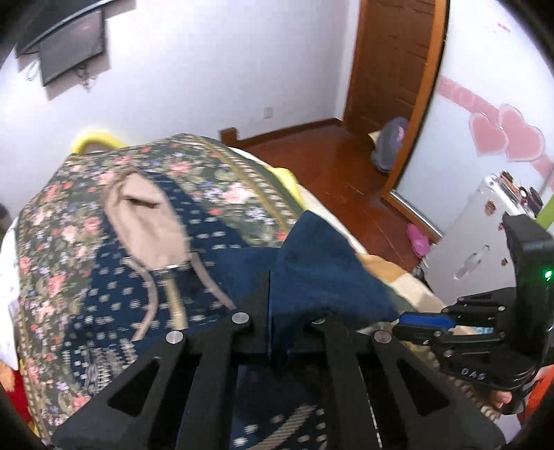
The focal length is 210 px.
the surface at column 160, row 147 compared to the wooden door at column 391, row 62, nearer: The surface at column 160, row 147
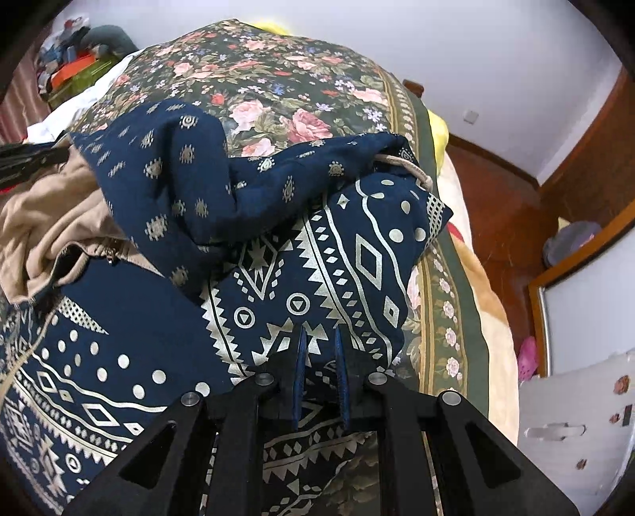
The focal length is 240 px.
the printed sleeve at column 357, row 254 compared to the surface at column 149, row 101, nearer: The printed sleeve at column 357, row 254
